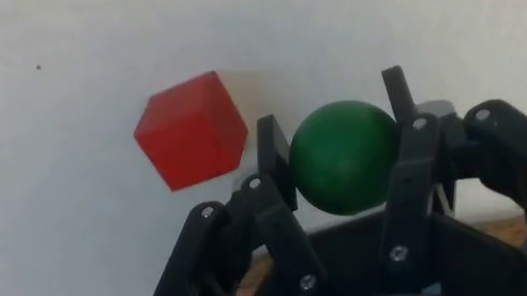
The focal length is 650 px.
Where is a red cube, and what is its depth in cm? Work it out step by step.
Pixel: (192, 131)
Edges: (147, 155), (237, 110)
Apparent size = √((237 - 147)² + (155 - 110)²) = 101 px
Real size ≈ 6.6 cm
Depth = focal length × real size / apparent size = 650 × 6.6 / 101 = 42.5 cm
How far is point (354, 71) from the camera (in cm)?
40.6
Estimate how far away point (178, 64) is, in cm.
41.8
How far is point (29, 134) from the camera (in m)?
0.47
